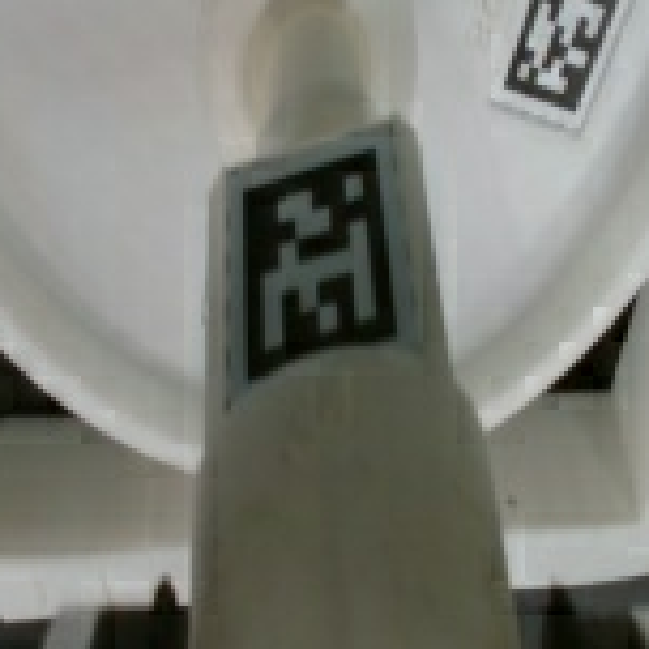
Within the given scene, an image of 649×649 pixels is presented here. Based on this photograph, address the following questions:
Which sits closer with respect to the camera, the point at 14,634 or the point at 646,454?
the point at 646,454

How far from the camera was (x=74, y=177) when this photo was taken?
175 millimetres

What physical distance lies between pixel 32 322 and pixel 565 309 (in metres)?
0.148

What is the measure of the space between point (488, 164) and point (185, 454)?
0.102 m

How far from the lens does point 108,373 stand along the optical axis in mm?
198

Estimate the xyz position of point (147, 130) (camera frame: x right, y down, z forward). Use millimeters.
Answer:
(-44, -27, 169)

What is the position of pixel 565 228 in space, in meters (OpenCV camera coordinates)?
(0.067, -0.015, 0.188)

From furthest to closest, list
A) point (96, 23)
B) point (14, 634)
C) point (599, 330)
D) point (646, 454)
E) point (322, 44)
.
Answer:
point (14, 634) > point (646, 454) > point (599, 330) > point (96, 23) > point (322, 44)

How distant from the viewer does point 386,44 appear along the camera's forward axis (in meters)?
0.124

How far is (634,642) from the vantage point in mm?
78

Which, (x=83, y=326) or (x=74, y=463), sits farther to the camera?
(x=74, y=463)

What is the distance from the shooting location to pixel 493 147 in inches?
6.91

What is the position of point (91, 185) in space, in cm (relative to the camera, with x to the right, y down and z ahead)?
(-6.1, -2.0, 17.6)

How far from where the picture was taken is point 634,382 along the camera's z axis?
0.213 meters

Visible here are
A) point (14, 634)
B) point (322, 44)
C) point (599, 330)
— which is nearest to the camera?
point (322, 44)

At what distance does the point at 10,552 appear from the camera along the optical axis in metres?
0.211

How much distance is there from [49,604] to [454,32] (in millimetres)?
160

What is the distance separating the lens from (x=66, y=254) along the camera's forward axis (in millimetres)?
186

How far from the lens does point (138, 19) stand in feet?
0.508

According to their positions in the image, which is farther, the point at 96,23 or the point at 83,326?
the point at 83,326

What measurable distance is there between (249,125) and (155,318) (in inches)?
3.00

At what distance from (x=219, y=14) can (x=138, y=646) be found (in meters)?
0.071

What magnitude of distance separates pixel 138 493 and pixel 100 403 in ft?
0.096
